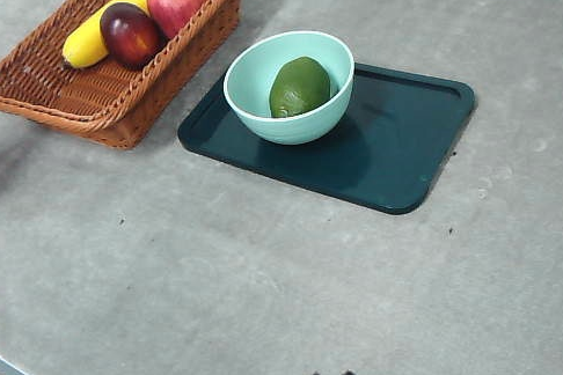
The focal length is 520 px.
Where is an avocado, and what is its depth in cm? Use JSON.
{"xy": [299, 87], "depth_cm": 45.4}
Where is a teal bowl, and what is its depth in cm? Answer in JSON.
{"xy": [254, 103], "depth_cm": 48.8}
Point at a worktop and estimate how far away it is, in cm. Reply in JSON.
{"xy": [553, 291], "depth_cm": 38.4}
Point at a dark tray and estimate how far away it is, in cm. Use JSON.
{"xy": [408, 146], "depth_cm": 47.7}
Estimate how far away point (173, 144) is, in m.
0.533
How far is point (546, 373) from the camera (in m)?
0.352
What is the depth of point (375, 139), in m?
0.489
